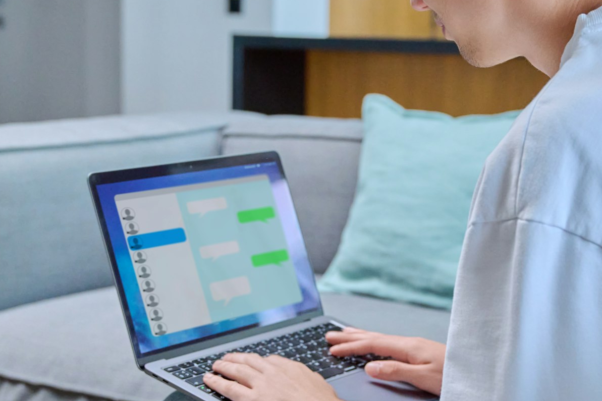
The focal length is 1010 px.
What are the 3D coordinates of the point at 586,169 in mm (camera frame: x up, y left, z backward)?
(20, -187, -653)

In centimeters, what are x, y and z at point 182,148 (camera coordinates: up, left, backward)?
(11, 25, -218)

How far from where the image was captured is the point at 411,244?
183 centimetres

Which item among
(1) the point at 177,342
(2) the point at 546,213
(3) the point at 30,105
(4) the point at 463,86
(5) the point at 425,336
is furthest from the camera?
(3) the point at 30,105

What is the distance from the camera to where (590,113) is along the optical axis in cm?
66

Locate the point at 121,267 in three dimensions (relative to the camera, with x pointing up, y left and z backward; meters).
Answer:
(-0.08, 0.21, -1.17)

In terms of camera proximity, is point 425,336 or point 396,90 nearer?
point 425,336

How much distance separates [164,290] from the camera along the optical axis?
120 centimetres

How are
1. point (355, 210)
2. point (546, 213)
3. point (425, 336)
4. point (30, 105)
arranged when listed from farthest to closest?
1. point (30, 105)
2. point (355, 210)
3. point (425, 336)
4. point (546, 213)

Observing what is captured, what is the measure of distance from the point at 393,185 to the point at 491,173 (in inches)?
47.0

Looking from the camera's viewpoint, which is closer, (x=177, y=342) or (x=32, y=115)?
(x=177, y=342)

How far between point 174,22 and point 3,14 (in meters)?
1.58

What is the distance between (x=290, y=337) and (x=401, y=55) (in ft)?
5.78

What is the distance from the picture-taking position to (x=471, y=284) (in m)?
0.72

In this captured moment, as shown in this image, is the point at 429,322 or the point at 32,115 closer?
the point at 429,322

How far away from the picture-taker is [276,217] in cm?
137

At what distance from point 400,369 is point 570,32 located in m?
0.43

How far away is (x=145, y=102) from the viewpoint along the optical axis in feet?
16.9

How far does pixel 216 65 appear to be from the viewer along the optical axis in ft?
16.3

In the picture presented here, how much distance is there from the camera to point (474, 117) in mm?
1972

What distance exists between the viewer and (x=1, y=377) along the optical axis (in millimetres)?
1671

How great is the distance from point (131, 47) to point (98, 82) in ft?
2.44

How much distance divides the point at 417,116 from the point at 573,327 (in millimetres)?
1370
